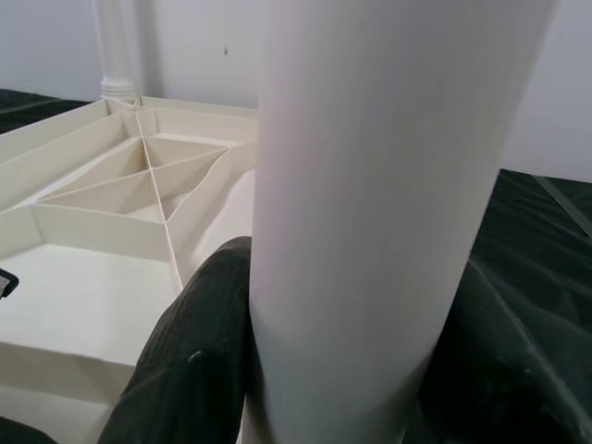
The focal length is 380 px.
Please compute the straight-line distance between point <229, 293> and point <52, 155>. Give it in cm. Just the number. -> 39
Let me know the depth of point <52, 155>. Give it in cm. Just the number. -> 37
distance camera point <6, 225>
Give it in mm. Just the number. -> 277
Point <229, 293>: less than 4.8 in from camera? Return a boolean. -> True
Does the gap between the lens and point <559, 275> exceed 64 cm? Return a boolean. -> False
